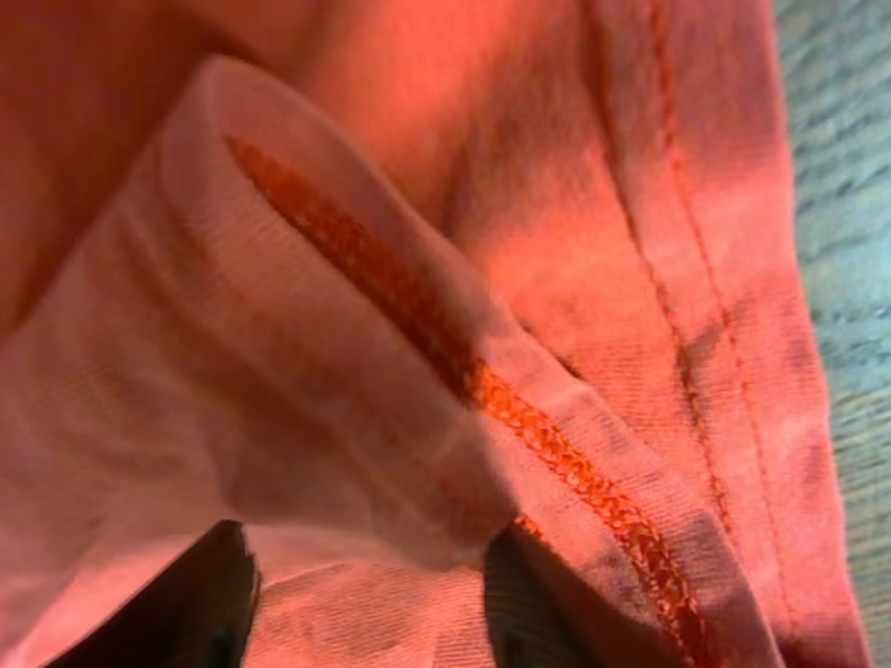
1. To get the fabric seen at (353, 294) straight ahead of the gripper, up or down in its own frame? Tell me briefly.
It's up.
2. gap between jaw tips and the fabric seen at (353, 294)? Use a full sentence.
Measured at the fingertips, my distance to the fabric seen at (353, 294) is 4 centimeters.
